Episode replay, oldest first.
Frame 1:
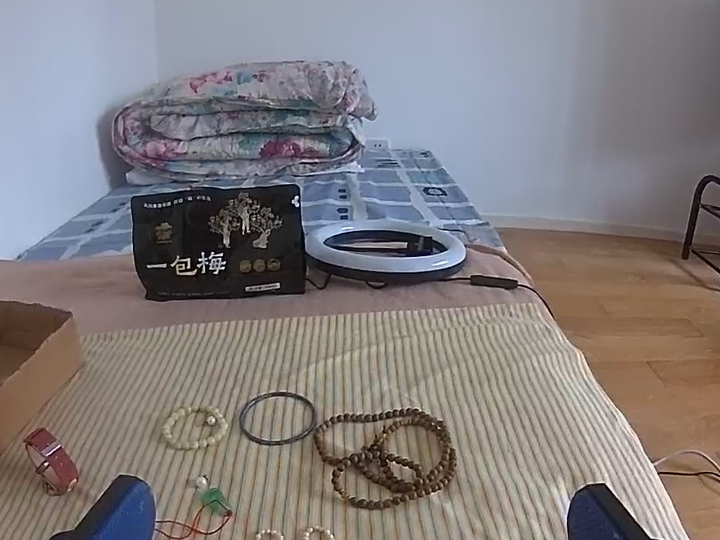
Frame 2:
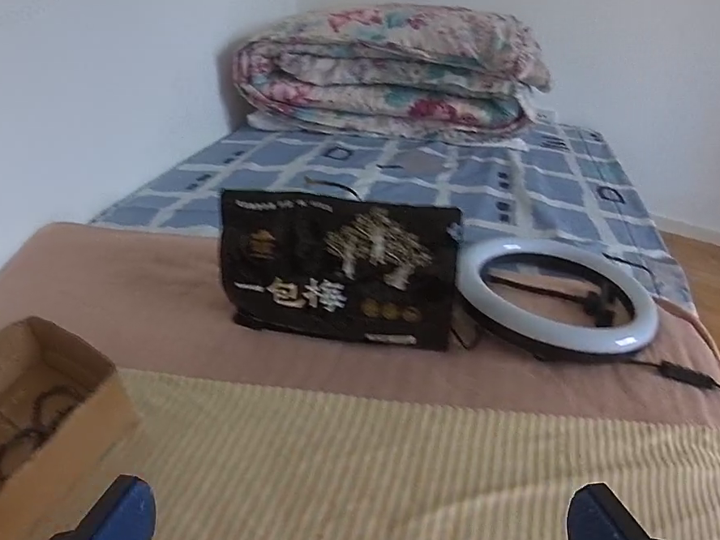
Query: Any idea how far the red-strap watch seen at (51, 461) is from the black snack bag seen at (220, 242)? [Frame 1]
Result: around 0.387 m
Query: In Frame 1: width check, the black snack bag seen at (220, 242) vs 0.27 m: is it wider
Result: no
